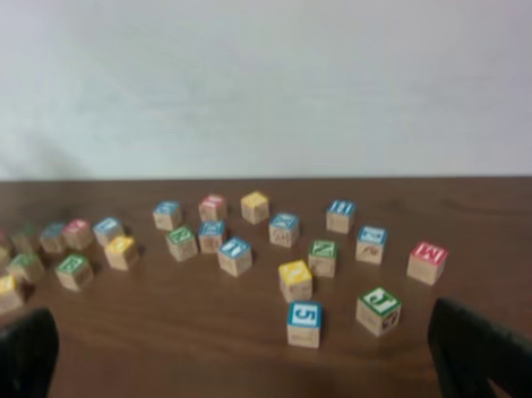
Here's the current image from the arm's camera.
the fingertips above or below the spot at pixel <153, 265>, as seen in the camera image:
below
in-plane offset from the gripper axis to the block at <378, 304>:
right 138 mm, then down 168 mm
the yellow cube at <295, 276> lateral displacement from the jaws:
right 64 mm
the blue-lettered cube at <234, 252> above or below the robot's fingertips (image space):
above
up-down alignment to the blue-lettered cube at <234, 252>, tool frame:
down 169 mm
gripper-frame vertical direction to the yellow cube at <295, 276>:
down
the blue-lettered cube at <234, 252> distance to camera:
444 mm
